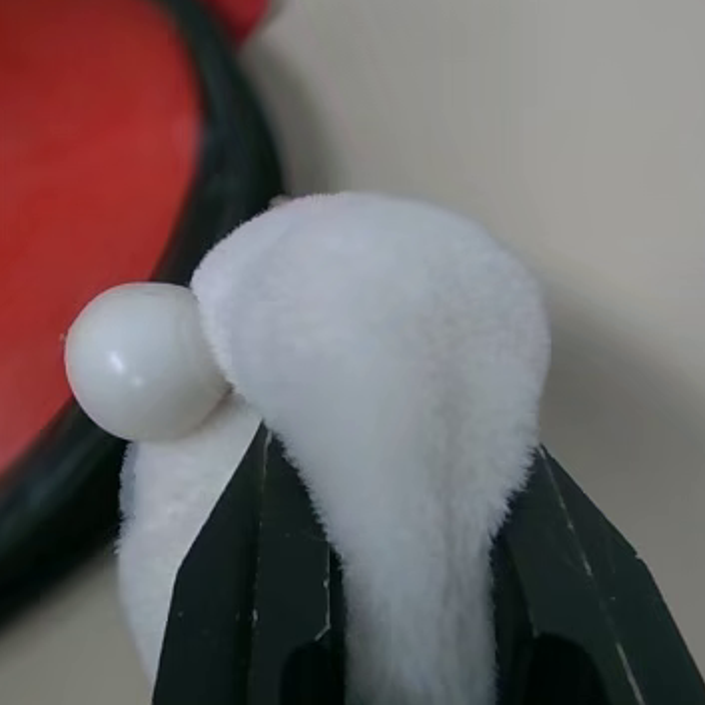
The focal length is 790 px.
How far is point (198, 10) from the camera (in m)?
0.17
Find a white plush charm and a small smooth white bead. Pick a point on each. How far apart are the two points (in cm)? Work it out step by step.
White plush charm: at (356, 392), depth ≈ 6.8 cm
Small smooth white bead: at (144, 364), depth ≈ 9.1 cm
Offset in the image plane ≈ 2.2 cm
Depth offset = 9.1 − 6.8 = 2.3 cm
Distance = √(offset in the image plane² + depth offset²) = √(2.2² + 2.3²) = 3.2 cm
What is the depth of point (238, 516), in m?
0.07
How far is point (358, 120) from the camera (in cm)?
17.6
